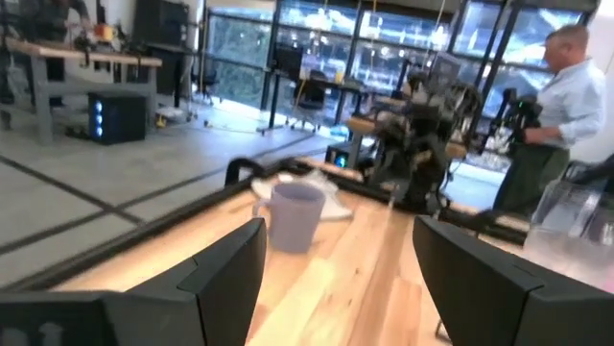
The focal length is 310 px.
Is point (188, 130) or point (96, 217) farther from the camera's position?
point (188, 130)

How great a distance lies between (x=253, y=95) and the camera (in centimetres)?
515.2

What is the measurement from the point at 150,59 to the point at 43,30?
838mm

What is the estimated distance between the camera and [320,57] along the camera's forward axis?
184.67 inches

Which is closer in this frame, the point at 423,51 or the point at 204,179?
the point at 204,179

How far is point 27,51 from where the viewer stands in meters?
2.451

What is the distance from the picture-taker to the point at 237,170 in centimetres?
76.9

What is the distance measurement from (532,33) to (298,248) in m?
4.794

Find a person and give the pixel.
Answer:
(562,96)

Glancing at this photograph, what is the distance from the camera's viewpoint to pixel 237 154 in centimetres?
342.9

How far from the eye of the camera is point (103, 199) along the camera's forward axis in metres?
2.077

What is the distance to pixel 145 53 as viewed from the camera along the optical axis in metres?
3.266

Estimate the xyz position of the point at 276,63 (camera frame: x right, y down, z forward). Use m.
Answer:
(-0.410, -1.374, 3.807)

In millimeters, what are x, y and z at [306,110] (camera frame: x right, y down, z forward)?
(-57, -1022, 4823)

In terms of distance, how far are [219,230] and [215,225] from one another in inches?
0.62

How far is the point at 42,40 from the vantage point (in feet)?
8.610

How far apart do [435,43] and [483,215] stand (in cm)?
410.8

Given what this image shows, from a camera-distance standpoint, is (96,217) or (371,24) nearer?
(96,217)

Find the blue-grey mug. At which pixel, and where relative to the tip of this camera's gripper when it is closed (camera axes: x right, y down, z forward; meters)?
(292, 216), offset (-0.038, 0.043, 0.368)
